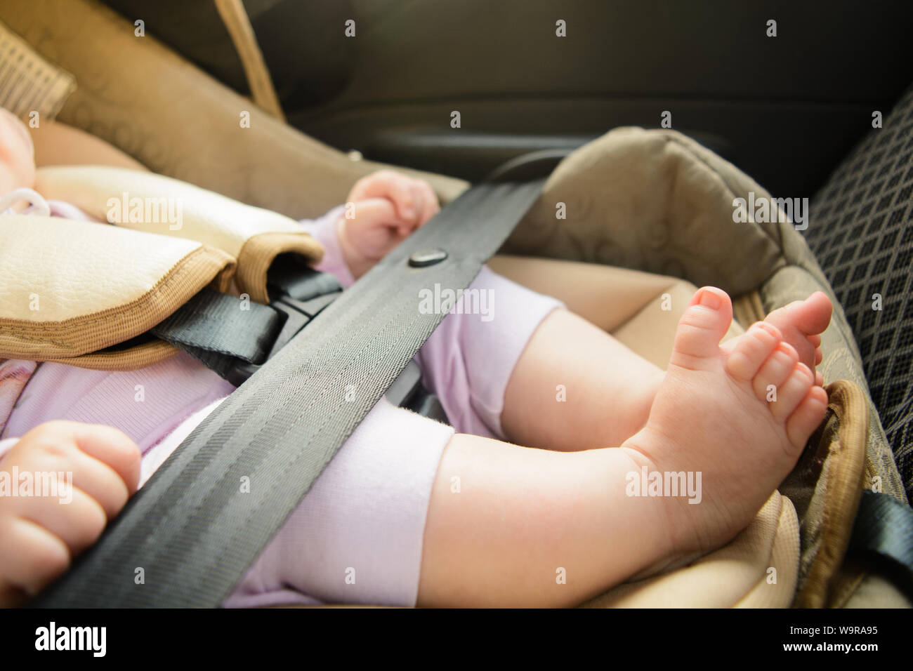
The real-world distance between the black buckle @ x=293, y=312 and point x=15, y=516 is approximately 12.7 cm.
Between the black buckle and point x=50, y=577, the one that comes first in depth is point x=50, y=577.
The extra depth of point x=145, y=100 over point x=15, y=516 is 21.6 cm.
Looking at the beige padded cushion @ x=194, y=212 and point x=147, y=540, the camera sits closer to point x=147, y=540.
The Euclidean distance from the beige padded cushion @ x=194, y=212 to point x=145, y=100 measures 16.0 cm.
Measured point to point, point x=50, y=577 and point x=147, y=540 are 2.8 cm apart.
